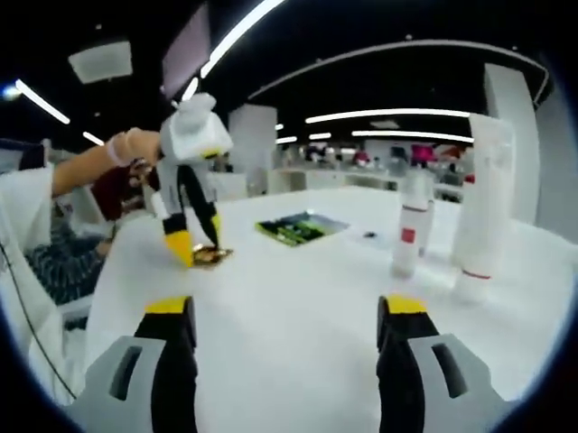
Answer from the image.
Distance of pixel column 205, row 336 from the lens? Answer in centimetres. 11.8 centimetres.
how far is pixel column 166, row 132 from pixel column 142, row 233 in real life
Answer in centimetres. 27.1 centimetres.
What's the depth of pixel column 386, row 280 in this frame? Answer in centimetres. 19.1 centimetres.
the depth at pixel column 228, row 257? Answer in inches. 10.0 inches.
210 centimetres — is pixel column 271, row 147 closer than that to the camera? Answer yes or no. No.
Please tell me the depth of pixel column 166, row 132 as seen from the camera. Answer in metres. 0.173 metres.
